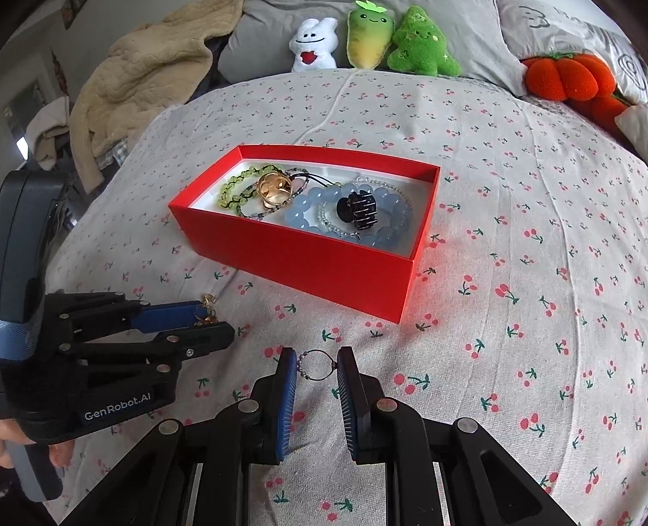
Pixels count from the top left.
Question: How much distance separates the camera from the surface at (x=242, y=212) (centimetres)?
Answer: 18.4

Question: Where in the image do you see a cherry-print sheet, and how far from the camera (in centimetres)?
Answer: (x=510, y=286), 14.7 cm

Question: For this photo, is the surface at (x=482, y=456) or the surface at (x=472, y=292) closer to the camera?
Answer: surface at (x=482, y=456)

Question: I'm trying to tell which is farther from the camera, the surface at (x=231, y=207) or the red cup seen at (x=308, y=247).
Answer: not in this picture

